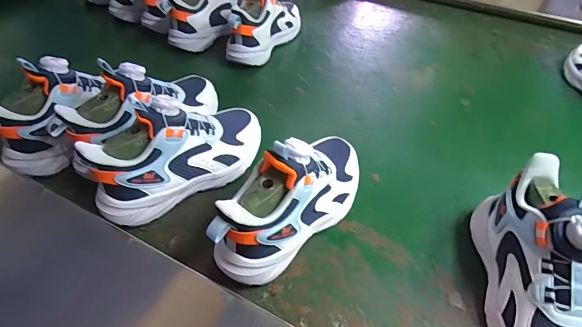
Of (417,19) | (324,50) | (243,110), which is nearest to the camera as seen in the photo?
(243,110)

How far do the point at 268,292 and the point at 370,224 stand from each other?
14.2 centimetres

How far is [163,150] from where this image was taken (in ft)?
1.263

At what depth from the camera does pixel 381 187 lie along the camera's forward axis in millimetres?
466

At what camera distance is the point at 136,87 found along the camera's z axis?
433 millimetres

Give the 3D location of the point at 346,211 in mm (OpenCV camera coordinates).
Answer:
(63, 56, 427)

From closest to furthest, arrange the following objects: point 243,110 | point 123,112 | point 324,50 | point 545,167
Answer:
point 545,167 < point 123,112 < point 243,110 < point 324,50

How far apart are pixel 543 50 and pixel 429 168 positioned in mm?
444

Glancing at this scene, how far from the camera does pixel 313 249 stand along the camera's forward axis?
399 millimetres

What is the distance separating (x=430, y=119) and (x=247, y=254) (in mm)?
374

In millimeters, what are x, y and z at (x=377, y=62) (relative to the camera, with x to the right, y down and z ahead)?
(158, -185, 679)

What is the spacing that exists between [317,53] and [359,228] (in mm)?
404

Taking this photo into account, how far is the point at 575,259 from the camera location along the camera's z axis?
30.3 centimetres

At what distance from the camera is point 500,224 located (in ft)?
1.195

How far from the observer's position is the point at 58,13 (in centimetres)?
104.7

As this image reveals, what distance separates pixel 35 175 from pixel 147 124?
7.51 inches

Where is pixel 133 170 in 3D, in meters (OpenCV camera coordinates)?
(-0.160, 0.007, 0.377)

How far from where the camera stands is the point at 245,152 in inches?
17.98

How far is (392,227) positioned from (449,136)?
198 mm

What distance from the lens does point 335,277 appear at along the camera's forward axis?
14.84 inches

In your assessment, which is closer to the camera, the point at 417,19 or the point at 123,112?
the point at 123,112

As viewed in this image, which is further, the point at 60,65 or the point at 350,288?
the point at 60,65

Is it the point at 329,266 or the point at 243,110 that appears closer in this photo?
the point at 329,266
